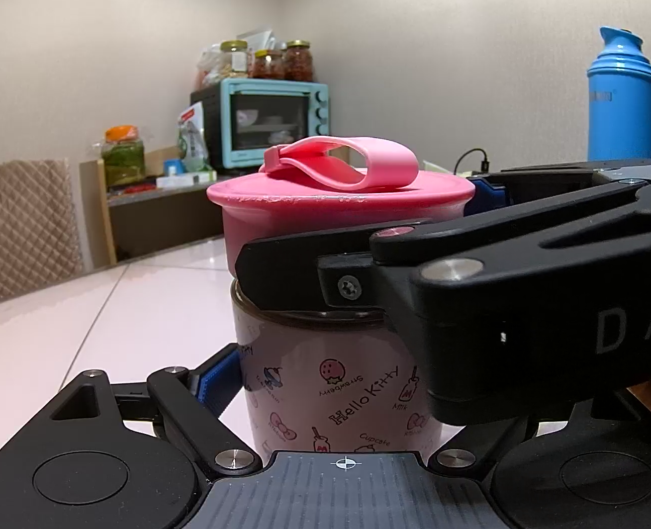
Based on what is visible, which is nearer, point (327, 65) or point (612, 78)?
point (612, 78)

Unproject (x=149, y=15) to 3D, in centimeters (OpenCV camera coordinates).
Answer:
(-63.8, -87.3, 101.2)

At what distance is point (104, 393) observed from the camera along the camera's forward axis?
82 mm

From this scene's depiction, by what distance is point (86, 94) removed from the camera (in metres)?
0.954

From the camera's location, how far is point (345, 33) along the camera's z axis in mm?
1179

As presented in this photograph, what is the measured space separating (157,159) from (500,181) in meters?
1.276

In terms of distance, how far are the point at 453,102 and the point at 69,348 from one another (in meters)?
1.095

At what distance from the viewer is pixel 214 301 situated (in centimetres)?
37.8

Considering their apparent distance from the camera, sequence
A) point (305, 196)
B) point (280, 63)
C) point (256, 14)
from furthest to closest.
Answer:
point (256, 14) > point (280, 63) > point (305, 196)

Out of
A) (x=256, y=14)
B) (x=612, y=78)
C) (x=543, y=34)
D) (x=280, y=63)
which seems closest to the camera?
(x=612, y=78)

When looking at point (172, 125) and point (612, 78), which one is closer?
point (612, 78)

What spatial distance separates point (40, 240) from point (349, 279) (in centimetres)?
112.5

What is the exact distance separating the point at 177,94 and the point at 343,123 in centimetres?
61.5

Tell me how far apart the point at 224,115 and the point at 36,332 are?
91.5cm

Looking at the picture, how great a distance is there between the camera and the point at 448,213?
98 mm

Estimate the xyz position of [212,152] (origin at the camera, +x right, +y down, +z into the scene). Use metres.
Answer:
(-0.365, -0.357, 1.135)

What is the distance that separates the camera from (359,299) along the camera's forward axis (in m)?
0.076

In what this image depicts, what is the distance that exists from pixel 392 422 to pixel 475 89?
1078mm

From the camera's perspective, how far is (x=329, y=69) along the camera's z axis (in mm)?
1274

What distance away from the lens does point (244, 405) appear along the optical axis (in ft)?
0.742

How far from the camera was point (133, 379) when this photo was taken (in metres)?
0.245

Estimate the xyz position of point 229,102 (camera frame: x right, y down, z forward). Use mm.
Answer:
(-296, -490, 1051)
